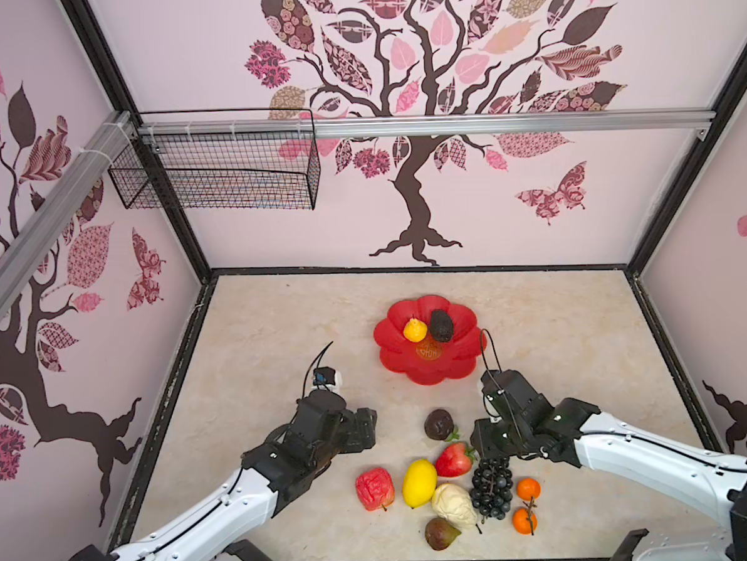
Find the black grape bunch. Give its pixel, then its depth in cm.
(492, 481), 84.3 cm
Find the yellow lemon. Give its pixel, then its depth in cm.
(420, 478), 83.2 cm
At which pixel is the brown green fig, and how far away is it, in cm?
(440, 534), 77.3 cm
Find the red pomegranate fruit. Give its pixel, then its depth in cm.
(376, 488), 80.8 cm
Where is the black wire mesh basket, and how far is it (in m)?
(151, 172), 0.983 m
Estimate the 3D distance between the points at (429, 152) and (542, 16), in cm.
33.0
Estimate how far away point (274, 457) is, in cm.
61.3
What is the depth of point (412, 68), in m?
0.880
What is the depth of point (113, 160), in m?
0.831
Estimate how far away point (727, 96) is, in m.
0.899
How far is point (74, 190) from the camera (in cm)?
74.1
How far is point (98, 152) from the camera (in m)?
0.803
